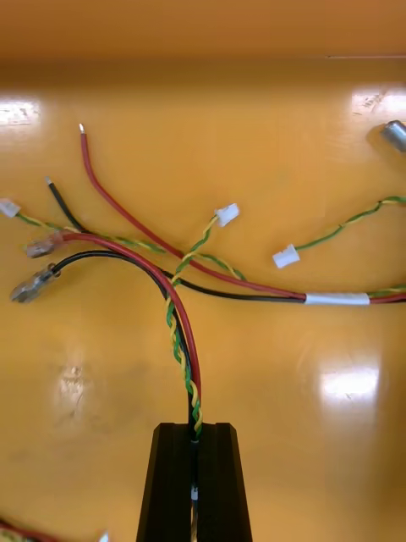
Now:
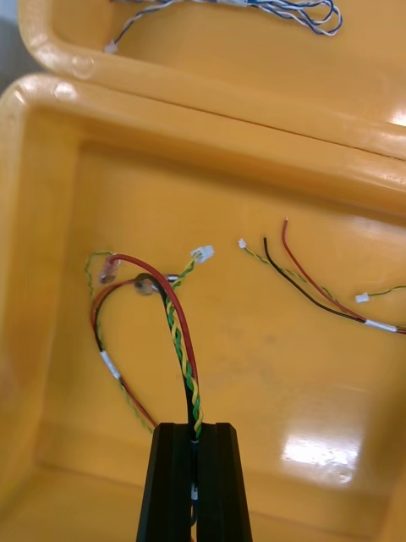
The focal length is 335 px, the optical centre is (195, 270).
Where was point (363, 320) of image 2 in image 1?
[301, 298]
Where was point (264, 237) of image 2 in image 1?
[49, 183]
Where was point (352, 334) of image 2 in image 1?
[287, 327]
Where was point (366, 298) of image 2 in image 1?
[295, 255]
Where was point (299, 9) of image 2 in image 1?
out of view
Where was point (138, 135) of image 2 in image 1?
out of view
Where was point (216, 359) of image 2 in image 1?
[59, 420]
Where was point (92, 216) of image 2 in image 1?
out of view
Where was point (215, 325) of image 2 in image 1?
[31, 368]
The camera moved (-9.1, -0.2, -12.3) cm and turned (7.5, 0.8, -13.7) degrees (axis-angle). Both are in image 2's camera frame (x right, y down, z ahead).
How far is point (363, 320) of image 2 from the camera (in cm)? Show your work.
Match in image 1: (301, 298)
Lens distortion: small
Corrected for the turn = (301, 298) rotated by (-7.5, -0.8, 13.7) degrees = (283, 367)
Disparity in x = 283 - 363 = -80 px
Pixels from centre = 283 - 195 = 88 px
Depth = (focal length * move right - pixels from centre * move ahead) / disparity = (335 * (-9.1) - 88 * (-12.3)) / (-80) = (-3048.5 - (-1082.4)) / (-80) = -1966.1 / (-80) = 24.6 cm
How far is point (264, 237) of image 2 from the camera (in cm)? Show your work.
Match in image 1: (49, 183)
Lens distortion: small
Corrected for the turn = (49, 183) rotated by (-7.5, -0.8, 13.7) degrees = (67, 196)
Disparity in x = 67 - 264 = -197 px
Pixels from centre = 67 - 195 = -128 px
Depth = (focal length * move right - pixels from centre * move ahead) / disparity = (335 * (-9.1) - (-128) * (-12.3)) / (-197) = (-3048.5 - 1574.4) / (-197) = -4622.9 / (-197) = 23.5 cm
